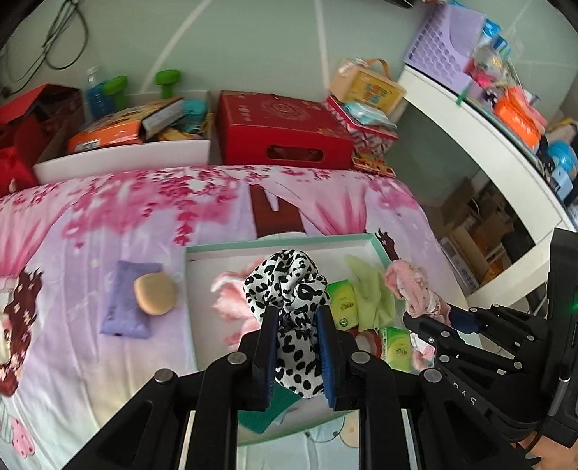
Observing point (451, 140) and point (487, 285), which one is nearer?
point (487, 285)

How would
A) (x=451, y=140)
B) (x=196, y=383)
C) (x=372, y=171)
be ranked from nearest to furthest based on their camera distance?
(x=196, y=383) → (x=372, y=171) → (x=451, y=140)

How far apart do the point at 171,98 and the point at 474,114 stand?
2.495 ft

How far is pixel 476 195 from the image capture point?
130.3cm

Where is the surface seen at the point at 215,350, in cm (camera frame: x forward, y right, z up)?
(23.1, -8.1, -12.5)

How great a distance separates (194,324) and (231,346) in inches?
1.98

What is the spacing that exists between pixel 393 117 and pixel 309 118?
343 mm

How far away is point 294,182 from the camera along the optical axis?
44.8 centimetres

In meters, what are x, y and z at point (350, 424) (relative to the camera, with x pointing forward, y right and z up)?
(0.209, 0.071, -0.220)

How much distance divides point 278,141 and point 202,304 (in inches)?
15.47

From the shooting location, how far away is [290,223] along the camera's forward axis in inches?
15.10

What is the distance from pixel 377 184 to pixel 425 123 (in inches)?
27.35

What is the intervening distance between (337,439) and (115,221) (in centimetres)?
41.6

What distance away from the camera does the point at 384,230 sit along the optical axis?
43.2cm

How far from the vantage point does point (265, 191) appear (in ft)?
1.350

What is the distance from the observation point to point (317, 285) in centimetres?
13.3

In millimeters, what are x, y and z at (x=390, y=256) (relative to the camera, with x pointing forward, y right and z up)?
(395, 179, -36)

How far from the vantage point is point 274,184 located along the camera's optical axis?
43.0 cm

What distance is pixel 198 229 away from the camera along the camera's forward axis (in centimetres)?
32.7

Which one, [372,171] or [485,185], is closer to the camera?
[372,171]

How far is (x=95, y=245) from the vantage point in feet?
0.843

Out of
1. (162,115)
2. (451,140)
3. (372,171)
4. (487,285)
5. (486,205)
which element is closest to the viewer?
(162,115)
